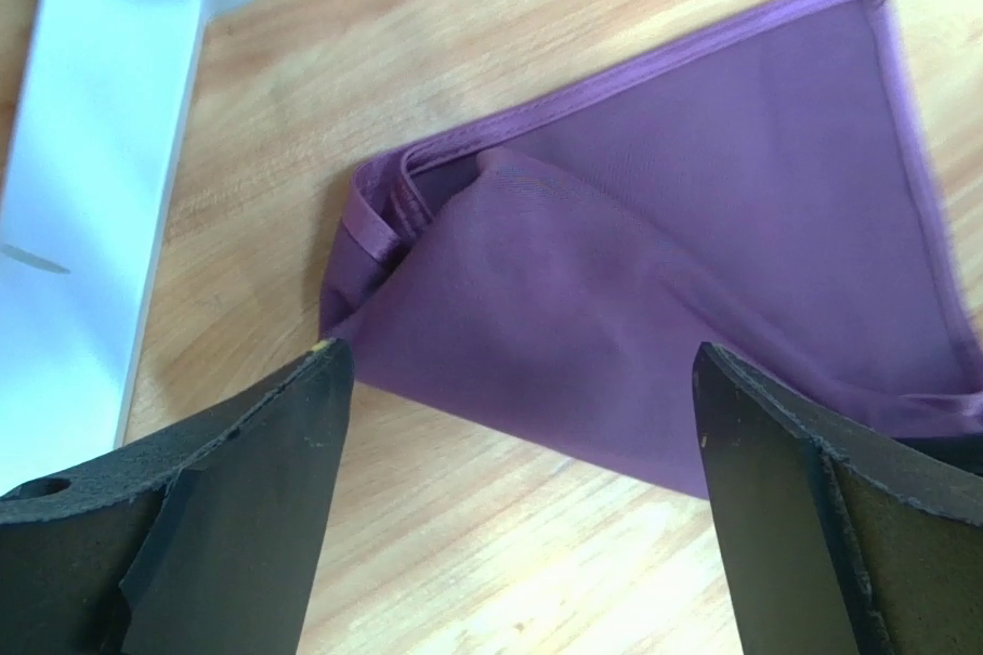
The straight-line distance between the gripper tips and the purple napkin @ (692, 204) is 103 millimetres.
